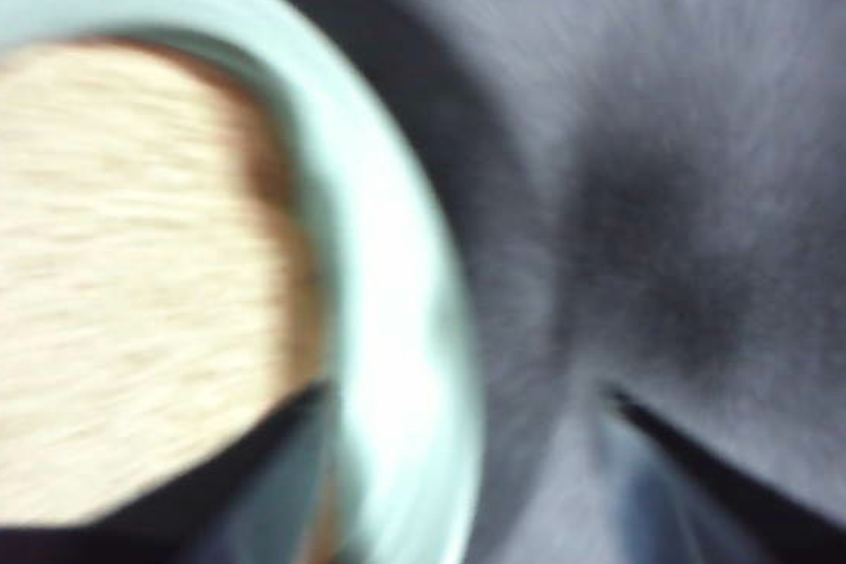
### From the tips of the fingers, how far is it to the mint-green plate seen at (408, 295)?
roughly 3.7 centimetres

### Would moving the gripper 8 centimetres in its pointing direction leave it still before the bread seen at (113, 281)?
no

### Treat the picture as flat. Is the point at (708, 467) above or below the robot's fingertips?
The point at (708, 467) appears below the robot's fingertips in the picture.

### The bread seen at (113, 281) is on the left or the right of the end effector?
Left, I think.

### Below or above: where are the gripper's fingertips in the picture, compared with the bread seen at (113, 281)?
The gripper's fingertips appear below the bread seen at (113, 281) in the picture.

